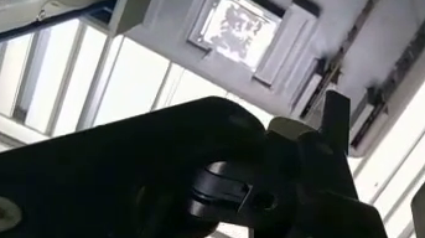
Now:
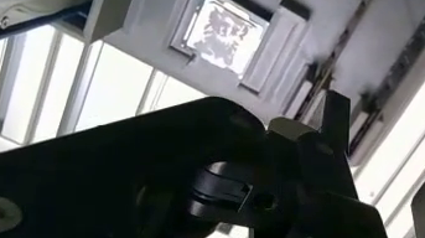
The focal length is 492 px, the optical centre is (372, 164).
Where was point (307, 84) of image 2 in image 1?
[317, 78]
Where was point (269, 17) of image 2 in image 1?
[282, 14]
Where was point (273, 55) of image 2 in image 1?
[284, 49]
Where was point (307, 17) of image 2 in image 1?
[317, 15]
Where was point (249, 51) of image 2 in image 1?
[262, 46]
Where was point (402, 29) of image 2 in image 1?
[406, 25]
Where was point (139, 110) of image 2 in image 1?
[155, 103]
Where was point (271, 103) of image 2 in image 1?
[282, 96]
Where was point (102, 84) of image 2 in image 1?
[121, 77]
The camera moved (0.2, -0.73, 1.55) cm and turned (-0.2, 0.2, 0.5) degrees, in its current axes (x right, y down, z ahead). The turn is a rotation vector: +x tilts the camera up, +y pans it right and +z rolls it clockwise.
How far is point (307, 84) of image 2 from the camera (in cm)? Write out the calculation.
Same point in image 1: (317, 78)
Lens distortion: small
With the camera's turn undone = (317, 78) rotated by (0.2, -0.2, -0.5) degrees = (314, 77)
Parallax in x = 314 - 307 = 7 px, too small to triangulate
Depth ~ 27.3 cm
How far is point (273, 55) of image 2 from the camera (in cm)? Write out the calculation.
Same point in image 1: (284, 49)
Lens distortion: small
With the camera's turn undone = (284, 49) rotated by (0.2, -0.2, -0.5) degrees = (281, 48)
Parallax in x = 281 - 273 = 8 px, too small to triangulate
Depth ~ 27.4 cm
